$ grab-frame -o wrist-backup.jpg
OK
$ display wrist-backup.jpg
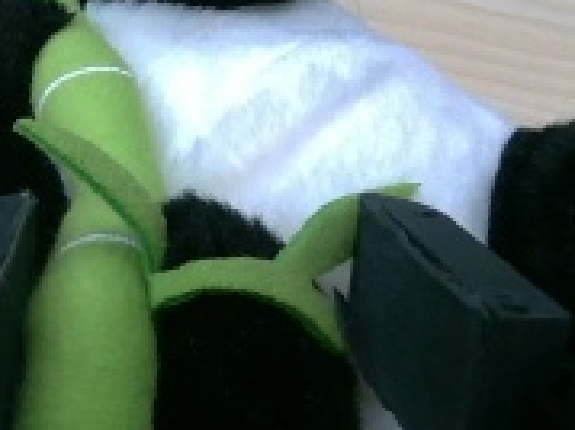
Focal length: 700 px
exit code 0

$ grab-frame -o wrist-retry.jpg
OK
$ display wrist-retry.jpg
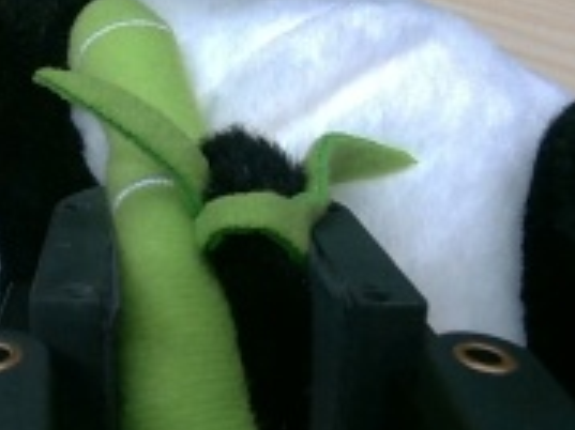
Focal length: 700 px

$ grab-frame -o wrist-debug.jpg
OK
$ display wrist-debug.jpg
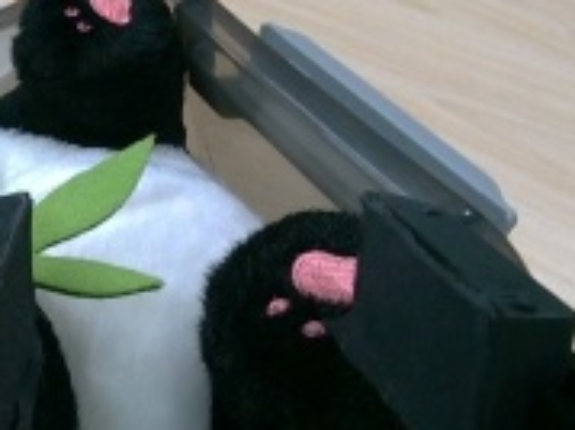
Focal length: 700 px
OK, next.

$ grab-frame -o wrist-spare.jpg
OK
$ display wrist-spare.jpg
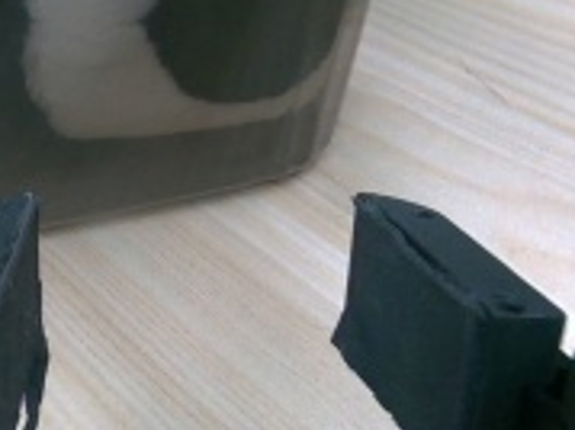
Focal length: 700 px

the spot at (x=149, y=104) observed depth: 173 mm
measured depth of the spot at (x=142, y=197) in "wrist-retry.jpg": 93 mm
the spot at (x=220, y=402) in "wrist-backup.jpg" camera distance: 103 mm
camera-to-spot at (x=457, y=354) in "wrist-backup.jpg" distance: 77 mm
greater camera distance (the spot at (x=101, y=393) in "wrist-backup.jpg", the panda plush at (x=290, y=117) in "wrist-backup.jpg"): the panda plush at (x=290, y=117) in "wrist-backup.jpg"
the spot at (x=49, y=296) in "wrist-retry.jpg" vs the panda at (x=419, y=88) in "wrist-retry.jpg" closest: the spot at (x=49, y=296) in "wrist-retry.jpg"
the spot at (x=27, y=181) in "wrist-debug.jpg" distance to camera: 152 mm
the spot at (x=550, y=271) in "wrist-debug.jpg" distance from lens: 285 mm
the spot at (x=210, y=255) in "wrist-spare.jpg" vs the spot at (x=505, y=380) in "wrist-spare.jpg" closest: the spot at (x=505, y=380) in "wrist-spare.jpg"
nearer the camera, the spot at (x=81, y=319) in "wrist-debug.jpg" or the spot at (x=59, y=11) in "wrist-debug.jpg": the spot at (x=81, y=319) in "wrist-debug.jpg"
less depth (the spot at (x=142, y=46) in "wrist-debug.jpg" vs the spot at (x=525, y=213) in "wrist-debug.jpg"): the spot at (x=142, y=46) in "wrist-debug.jpg"
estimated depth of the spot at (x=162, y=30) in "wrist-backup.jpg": 142 mm
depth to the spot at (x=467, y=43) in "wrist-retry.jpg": 123 mm
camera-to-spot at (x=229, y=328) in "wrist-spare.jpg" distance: 192 mm
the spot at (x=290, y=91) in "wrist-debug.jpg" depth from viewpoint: 166 mm
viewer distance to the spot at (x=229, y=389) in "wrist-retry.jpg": 82 mm
